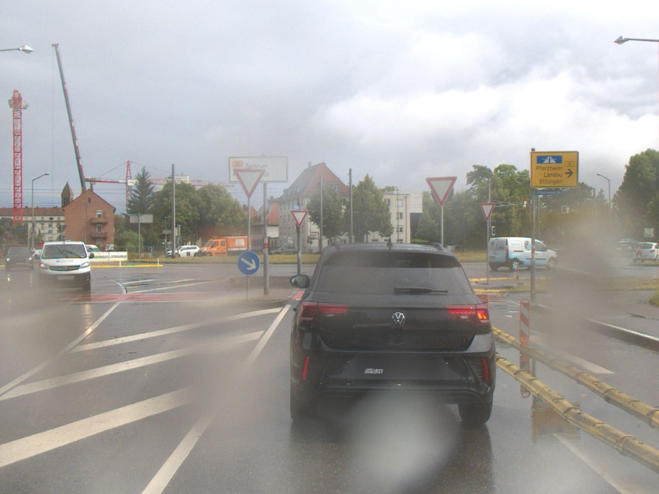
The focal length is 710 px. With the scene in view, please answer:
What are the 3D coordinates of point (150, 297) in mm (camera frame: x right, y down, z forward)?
(-5774, 1559, 23133)

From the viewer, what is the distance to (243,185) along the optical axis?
59.7ft

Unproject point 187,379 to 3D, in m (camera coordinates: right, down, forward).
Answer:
(-1.65, 1.48, 8.35)

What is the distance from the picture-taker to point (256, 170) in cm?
2223

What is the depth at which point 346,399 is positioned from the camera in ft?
18.3

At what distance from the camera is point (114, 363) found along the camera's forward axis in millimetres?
9864

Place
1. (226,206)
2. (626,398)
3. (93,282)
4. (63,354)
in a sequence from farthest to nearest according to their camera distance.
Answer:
(93,282)
(226,206)
(63,354)
(626,398)

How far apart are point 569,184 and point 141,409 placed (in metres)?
18.4

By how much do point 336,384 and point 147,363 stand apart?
473 centimetres

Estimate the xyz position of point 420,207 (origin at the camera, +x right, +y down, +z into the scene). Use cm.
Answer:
(234, -98, 1829)

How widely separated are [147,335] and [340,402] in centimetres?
797

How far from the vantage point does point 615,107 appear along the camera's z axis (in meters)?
21.4

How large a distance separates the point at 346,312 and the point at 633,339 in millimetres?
8565

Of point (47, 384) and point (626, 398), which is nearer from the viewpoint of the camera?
point (626, 398)

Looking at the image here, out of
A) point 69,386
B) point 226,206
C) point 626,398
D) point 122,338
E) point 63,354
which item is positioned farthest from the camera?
point 226,206

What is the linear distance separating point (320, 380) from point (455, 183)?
42.8 ft

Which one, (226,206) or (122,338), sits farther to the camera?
(226,206)

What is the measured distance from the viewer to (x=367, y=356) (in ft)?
18.4

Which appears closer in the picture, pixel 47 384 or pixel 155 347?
pixel 47 384

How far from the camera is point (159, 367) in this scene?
9118 mm

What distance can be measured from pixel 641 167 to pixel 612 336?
10378mm

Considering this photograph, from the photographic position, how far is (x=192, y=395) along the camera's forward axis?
23.8 feet

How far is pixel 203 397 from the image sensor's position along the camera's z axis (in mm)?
7257
